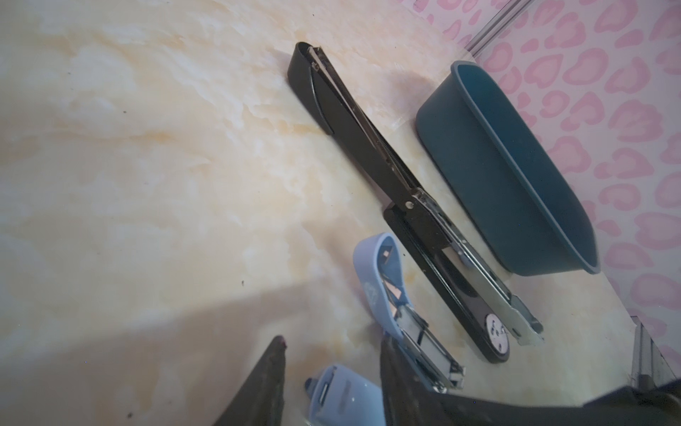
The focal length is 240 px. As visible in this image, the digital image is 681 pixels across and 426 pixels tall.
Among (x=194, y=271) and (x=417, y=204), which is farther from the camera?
(x=417, y=204)

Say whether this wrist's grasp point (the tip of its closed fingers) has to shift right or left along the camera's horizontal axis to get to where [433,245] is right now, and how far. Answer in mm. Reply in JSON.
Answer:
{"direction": "right", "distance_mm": 81}

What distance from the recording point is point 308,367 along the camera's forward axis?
11.7 cm

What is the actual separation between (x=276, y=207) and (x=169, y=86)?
90 mm

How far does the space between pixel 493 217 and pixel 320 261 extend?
206mm

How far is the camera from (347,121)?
0.596 feet

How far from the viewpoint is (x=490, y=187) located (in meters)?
0.240

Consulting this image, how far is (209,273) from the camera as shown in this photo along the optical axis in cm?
11.2

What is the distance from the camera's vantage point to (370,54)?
0.308m

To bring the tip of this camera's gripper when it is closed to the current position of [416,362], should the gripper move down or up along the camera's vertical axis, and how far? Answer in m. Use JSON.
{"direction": "down", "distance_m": 0.034}

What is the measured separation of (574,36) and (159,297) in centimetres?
89.3

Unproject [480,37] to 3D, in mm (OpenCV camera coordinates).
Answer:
(423, -464, 674)

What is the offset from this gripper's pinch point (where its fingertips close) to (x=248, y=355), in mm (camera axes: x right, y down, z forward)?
(-37, 9, 13)

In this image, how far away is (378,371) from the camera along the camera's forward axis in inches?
5.42

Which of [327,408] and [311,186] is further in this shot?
[311,186]

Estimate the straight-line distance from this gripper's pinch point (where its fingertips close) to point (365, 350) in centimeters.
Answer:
5.4

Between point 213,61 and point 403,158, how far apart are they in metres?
0.182

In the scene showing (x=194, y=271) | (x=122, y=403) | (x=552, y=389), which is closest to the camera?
(x=122, y=403)

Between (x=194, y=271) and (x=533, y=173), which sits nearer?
(x=194, y=271)

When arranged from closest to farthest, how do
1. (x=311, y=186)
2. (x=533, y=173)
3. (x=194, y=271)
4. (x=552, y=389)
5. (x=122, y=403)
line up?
(x=122, y=403)
(x=194, y=271)
(x=311, y=186)
(x=552, y=389)
(x=533, y=173)

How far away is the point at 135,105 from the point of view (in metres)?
0.124

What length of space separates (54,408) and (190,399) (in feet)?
0.125

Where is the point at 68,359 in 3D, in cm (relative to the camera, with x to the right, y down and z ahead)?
(-8.8, 4.6, 7.9)

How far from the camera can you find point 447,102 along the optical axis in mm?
241

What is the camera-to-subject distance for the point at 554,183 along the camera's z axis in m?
0.320

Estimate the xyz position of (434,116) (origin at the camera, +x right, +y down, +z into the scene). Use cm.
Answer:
(11.2, -9.7, 25.8)

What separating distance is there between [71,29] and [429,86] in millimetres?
405
